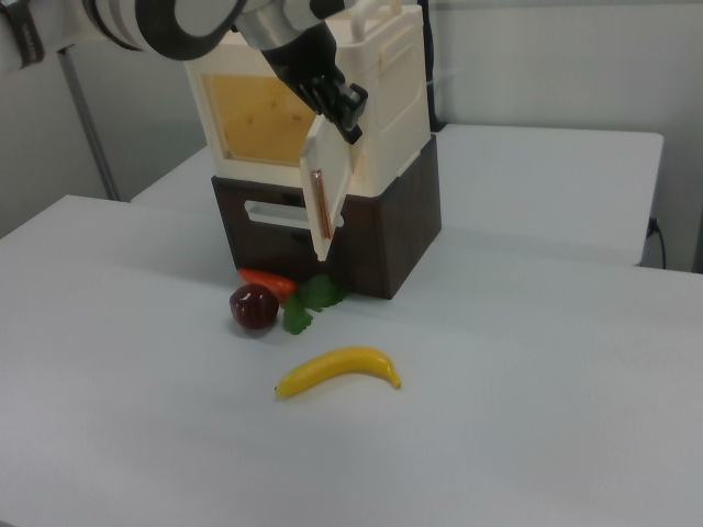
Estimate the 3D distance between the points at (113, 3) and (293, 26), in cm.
16.9
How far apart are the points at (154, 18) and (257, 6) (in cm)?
11.5
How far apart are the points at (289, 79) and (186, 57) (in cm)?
14.5
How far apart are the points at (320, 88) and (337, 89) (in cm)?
2.5
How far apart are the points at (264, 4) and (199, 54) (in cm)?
8.4
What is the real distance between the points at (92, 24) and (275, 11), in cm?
17.2
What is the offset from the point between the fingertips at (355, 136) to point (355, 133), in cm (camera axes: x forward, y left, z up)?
-2.2, 0.0, 0.0
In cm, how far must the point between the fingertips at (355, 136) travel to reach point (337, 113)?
6.2
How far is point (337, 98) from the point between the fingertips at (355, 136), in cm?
9.1
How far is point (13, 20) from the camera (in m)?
0.578
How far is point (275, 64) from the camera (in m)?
0.704
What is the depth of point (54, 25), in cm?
60.8
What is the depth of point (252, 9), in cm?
63.8
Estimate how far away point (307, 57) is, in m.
0.691
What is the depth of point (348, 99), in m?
0.735
